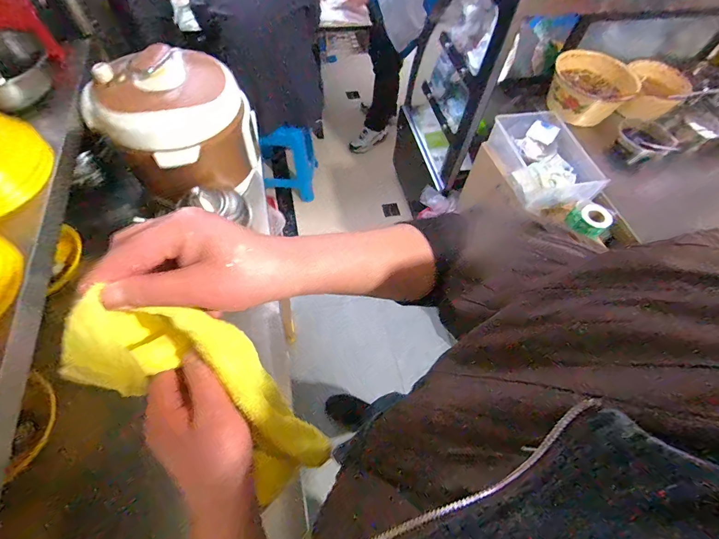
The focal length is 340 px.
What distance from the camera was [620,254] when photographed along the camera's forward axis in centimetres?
18.7

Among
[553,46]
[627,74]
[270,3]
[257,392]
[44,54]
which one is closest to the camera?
[257,392]

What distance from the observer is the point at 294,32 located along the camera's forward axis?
154.3cm

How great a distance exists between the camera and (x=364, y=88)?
2.052 m

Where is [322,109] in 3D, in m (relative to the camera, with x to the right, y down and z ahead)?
(-0.218, -0.939, 2.021)

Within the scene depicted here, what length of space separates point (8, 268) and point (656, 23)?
1.746 meters

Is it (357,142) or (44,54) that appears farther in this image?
(357,142)

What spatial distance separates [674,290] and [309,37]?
70.52 inches

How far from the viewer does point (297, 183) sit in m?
1.946

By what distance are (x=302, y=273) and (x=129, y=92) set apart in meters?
0.635

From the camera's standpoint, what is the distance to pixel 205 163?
2.334 feet

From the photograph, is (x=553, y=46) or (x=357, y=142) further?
(x=357, y=142)

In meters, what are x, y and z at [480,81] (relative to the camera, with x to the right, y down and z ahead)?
(0.413, -0.640, 1.175)

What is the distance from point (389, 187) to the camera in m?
2.282

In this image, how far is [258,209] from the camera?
83.2 cm

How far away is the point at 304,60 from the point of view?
1.649m

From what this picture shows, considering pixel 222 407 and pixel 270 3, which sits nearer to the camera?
pixel 222 407

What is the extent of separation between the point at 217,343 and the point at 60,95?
0.709m

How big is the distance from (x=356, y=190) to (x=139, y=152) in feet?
5.668

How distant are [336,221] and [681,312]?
191.7 cm

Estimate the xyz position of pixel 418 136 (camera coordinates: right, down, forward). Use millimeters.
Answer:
(285, -642, 1659)

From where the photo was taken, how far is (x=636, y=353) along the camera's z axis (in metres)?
0.172

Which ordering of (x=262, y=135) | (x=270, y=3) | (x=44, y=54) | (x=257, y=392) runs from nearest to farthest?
(x=257, y=392) → (x=44, y=54) → (x=270, y=3) → (x=262, y=135)
